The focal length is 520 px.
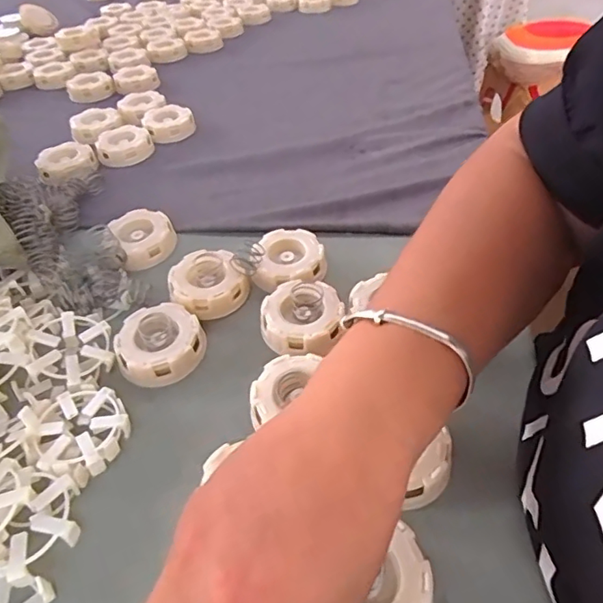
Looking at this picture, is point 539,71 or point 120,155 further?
point 539,71

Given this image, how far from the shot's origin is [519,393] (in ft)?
1.105

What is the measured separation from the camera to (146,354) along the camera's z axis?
0.358m

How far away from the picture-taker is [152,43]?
781mm

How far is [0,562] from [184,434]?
0.112 meters

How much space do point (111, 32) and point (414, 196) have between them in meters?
0.632

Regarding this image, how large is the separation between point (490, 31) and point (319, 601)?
1.603 m

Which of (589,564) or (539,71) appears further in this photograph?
(539,71)

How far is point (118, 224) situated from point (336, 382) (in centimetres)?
30.9

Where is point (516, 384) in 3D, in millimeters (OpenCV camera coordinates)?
(138, 53, 341)

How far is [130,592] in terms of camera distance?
27.5 centimetres

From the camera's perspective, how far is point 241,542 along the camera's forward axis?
183mm

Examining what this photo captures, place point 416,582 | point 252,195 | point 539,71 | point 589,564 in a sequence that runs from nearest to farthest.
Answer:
point 589,564 → point 416,582 → point 252,195 → point 539,71

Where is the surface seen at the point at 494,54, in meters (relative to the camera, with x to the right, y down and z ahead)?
(0.489, -0.626, 1.275)

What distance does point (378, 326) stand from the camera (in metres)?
0.249

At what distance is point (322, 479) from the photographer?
7.74 inches

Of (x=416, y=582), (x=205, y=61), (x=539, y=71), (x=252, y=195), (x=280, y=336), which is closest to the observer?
(x=416, y=582)

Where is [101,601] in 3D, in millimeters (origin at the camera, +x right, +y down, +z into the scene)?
(-102, 151, 273)

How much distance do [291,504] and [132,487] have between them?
0.517 feet

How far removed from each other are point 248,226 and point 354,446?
0.307 m

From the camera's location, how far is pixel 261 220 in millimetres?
477

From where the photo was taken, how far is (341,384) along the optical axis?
226 mm

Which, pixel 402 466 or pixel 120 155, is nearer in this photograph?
pixel 402 466
